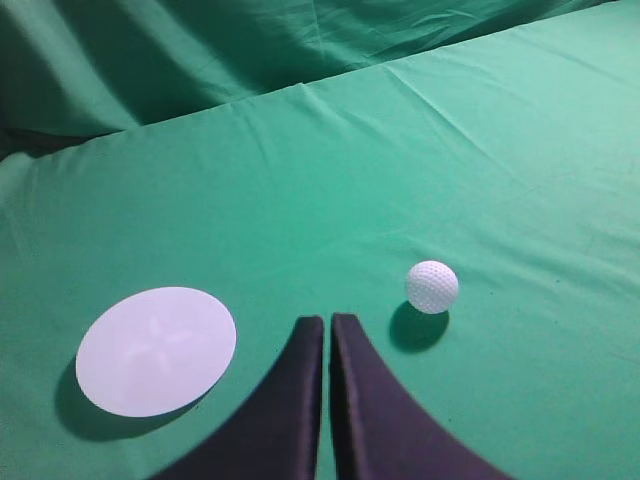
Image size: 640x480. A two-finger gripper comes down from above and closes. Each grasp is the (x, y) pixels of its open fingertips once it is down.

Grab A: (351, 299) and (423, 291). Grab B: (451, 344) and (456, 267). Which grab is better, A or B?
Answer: B

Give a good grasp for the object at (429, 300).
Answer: [[392, 297], [471, 301]]

